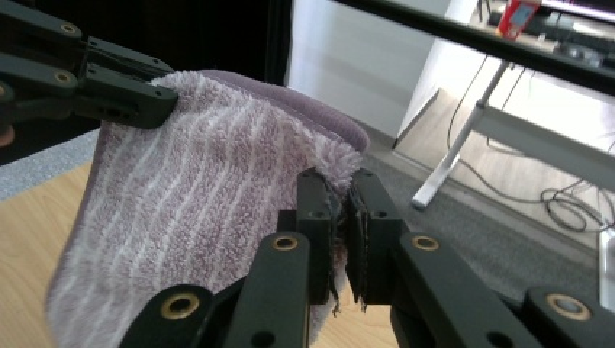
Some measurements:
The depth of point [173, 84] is 0.15m.
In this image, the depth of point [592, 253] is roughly 1.36m.
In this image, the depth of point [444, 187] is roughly 1.52m.
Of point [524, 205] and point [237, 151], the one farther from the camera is point [524, 205].
